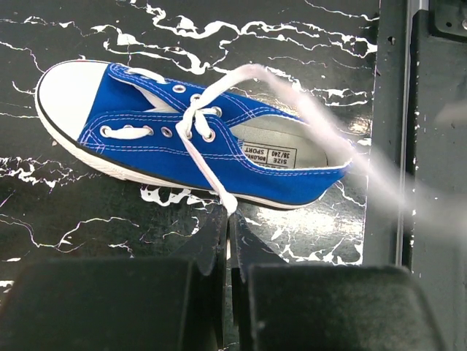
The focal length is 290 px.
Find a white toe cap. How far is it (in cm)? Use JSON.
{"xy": [68, 87], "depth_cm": 22.3}
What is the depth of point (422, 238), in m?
0.26
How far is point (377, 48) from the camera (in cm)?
29.8
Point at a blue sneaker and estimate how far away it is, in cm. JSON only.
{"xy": [122, 118], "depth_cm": 21.6}
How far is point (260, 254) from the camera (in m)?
0.09
